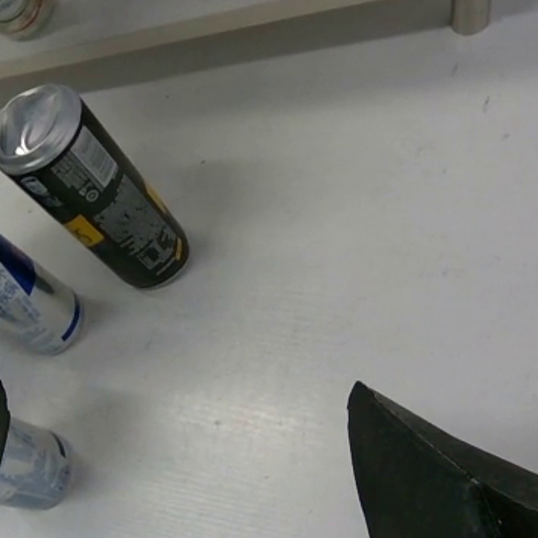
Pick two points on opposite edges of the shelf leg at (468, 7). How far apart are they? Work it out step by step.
Actual span ≈ 2.3 cm
Edge pixels: (452, 7), (490, 7)
Span in pixels = 490 − 452 = 38 px
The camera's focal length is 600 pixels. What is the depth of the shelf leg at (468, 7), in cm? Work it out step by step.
Distance = focal length × actual span ÷ span in pixels = 600 × 2.3 ÷ 38 = 36.3 cm
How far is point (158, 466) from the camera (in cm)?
37.1
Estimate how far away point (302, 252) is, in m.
0.39
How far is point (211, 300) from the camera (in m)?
0.40
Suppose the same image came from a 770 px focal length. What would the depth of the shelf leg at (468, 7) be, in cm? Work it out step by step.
Distance = focal length × actual span ÷ span in pixels = 770 × 2.3 ÷ 38 = 46.6 cm
